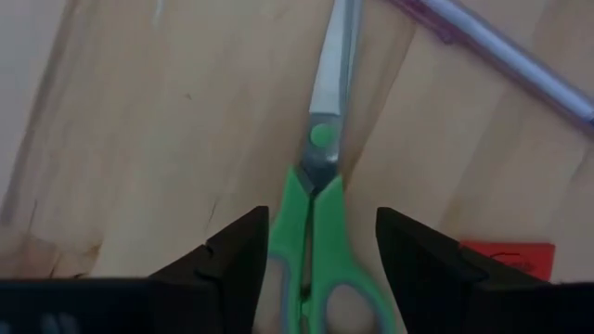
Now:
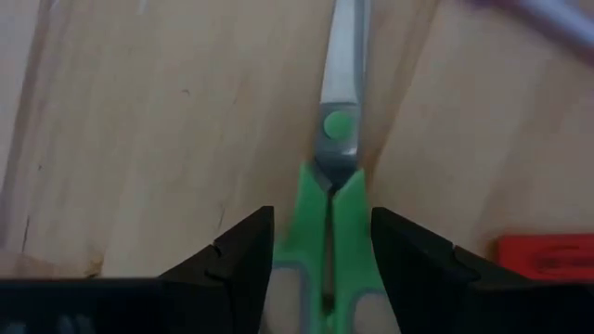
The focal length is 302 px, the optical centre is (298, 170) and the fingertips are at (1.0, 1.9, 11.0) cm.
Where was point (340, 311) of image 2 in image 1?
[315, 299]
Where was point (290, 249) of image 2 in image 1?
[274, 243]
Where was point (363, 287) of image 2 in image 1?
[337, 278]
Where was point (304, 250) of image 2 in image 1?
[287, 246]
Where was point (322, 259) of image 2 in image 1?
[302, 253]
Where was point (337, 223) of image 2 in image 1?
[316, 222]
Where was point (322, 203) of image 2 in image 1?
[305, 204]
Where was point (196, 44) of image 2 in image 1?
[201, 55]
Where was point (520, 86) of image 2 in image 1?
[478, 111]
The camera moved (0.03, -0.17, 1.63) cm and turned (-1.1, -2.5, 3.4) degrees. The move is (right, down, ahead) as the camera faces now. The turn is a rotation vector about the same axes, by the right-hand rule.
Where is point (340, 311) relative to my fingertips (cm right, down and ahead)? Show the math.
Match in image 1: (315, 299)
Lens distortion: small
Corrected for the turn = (315, 299) rotated by (1.1, 2.5, -3.4) degrees = (335, 291)
Parallax in y = 291 - 311 = -20 px
Pixels from centre = 291 - 170 = 121 px
Depth = (focal length * move down - pixels from centre * move ahead) / parallax = (302 * (-0.17) - 121 * 1.63) / (-20) = (-51.34 - 197.23) / (-20) = -248.57 / (-20) = 12.4 cm
Right of the camera = (x - centre x) * depth / focal length = (340 - 298) * 12.4 / 302 = 1.7 cm
Down from the camera = (y - centre y) * depth / focal length = (311 - 170) * 12.4 / 302 = 5.8 cm
From the fingertips = (right, down, depth) - fingertips = (1.7, 5.8, 12.4) - (1.0, 1.9, 11.0) = (0.7, 3.9, 1.4) cm
If I closed now, would that point be between the fingertips? no
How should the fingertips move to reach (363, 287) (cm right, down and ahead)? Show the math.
Match in image 1: (337, 278)
Lens distortion: small
Corrected for the turn = (337, 278) rotated by (1.1, 2.5, -3.4) degrees = (356, 269)
Parallax in y = 269 - 287 = -18 px
Pixels from centre = 269 - 170 = 99 px
Depth = (focal length * move down - pixels from centre * move ahead) / parallax = (302 * (-0.17) - 99 * 1.63) / (-18) = (-51.34 - 161.37) / (-18) = -212.71 / (-18) = 11.8 cm
Right of the camera = (x - centre x) * depth / focal length = (363 - 298) * 11.8 / 302 = 2.5 cm
Down from the camera = (y - centre y) * depth / focal length = (287 - 170) * 11.8 / 302 = 4.6 cm
From the fingertips = (right, down, depth) - fingertips = (2.5, 4.6, 11.8) - (1.0, 1.9, 11.0) = (1.5, 2.7, 0.8) cm
If I closed now, would that point be between the fingertips? no
